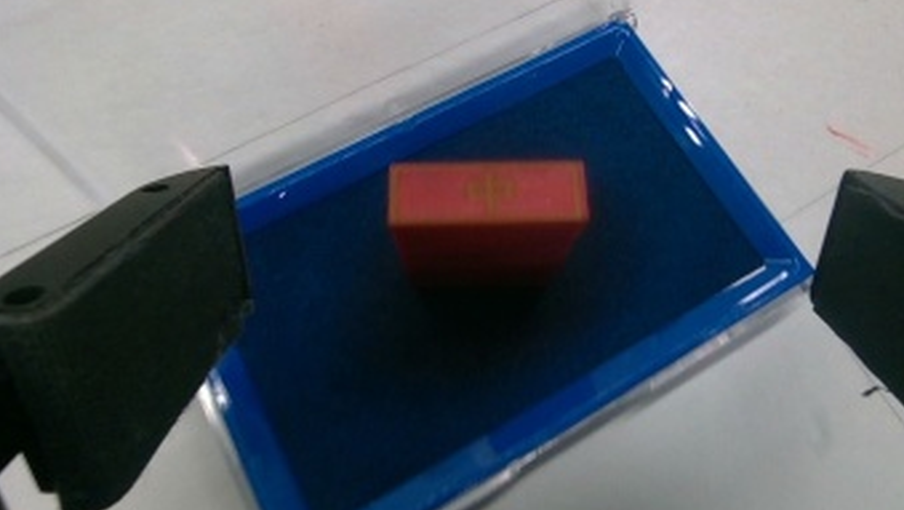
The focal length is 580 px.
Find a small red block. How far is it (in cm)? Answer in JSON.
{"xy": [489, 214], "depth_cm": 9.7}
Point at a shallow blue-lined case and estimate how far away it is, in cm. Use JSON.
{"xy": [673, 321], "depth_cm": 13.2}
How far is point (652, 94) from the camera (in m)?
0.150
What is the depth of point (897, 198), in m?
0.073
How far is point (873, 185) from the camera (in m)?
0.076
